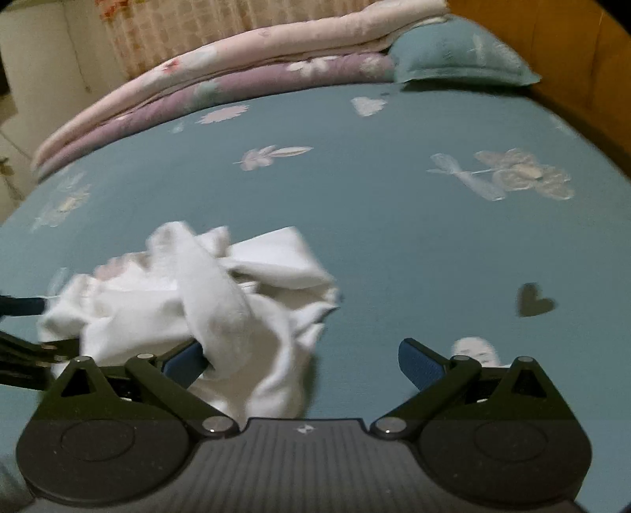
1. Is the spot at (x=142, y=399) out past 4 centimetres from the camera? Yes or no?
Yes.
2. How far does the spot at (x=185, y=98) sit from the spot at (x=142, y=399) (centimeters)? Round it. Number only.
98
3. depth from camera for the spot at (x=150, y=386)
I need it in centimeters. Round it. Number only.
7
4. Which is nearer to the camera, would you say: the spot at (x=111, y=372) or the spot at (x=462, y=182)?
spot at (x=111, y=372)
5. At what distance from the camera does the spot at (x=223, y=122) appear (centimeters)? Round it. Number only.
64
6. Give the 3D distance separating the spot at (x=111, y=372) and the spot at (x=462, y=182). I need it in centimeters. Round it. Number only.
38
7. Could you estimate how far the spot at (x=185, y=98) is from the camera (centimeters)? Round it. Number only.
77
